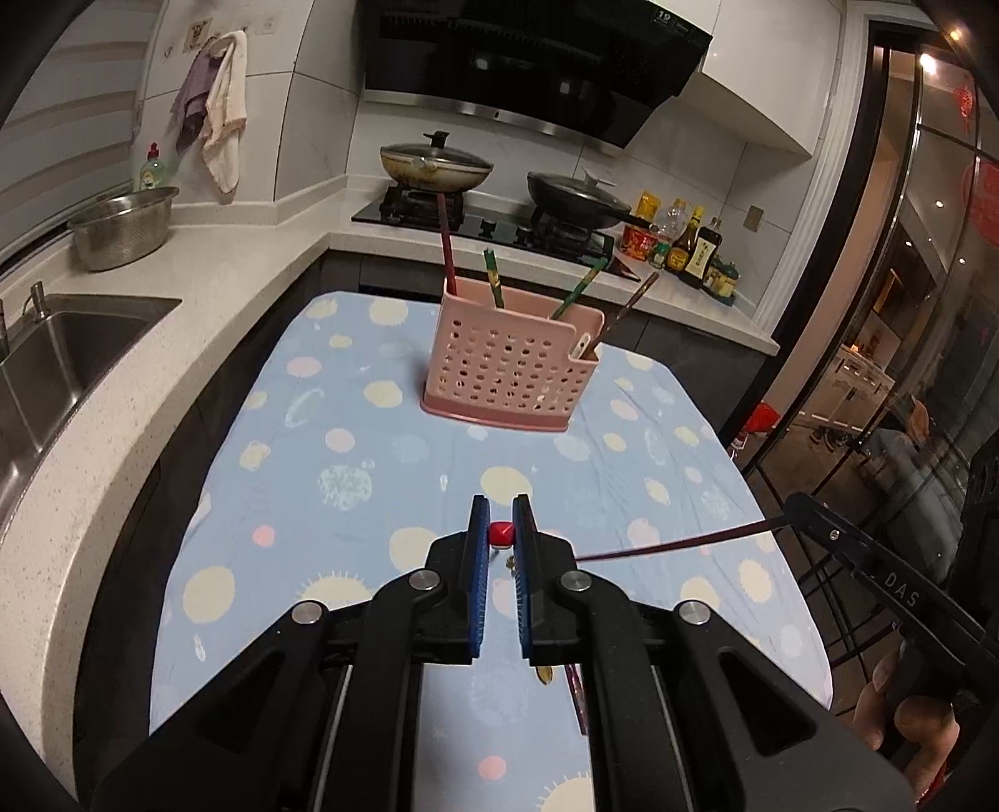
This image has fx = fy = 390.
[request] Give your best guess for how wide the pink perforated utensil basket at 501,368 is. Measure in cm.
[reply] 18cm
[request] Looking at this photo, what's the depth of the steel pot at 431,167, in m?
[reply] 0.80m
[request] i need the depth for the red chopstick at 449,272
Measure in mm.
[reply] 387mm
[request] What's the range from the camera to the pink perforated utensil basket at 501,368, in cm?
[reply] 41cm
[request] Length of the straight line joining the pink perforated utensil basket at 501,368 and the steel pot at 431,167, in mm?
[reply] 685mm
